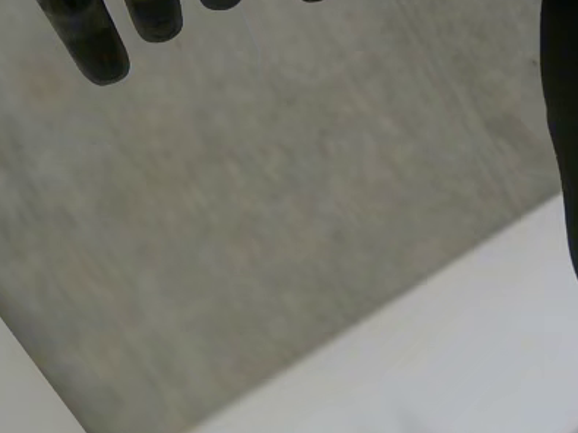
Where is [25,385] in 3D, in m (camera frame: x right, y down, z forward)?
(-0.270, 0.174, 0.610)

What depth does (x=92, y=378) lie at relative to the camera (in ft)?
2.196

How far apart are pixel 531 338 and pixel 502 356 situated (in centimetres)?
2.8

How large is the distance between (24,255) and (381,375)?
408 millimetres

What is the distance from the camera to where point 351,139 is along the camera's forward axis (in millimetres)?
657

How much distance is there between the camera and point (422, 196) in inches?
26.29

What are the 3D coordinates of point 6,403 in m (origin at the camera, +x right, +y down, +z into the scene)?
(-0.268, 0.178, 0.565)

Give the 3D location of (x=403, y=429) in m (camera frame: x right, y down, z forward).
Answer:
(0.090, 0.167, 0.442)

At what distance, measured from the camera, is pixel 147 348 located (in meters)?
0.669

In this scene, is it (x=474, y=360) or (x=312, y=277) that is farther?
(x=312, y=277)

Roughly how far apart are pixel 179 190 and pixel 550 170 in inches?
17.36

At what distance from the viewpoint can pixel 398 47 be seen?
65.0 centimetres

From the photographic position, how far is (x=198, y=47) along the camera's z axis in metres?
0.639

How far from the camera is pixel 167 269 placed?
662mm

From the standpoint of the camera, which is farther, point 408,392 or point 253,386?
point 253,386

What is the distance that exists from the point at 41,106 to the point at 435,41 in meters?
0.441

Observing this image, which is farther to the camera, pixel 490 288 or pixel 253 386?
pixel 253 386

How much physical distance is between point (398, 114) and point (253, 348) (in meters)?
0.320

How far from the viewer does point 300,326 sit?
0.675m

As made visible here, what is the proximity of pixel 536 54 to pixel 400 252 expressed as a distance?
286 millimetres

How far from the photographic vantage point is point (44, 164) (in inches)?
25.36
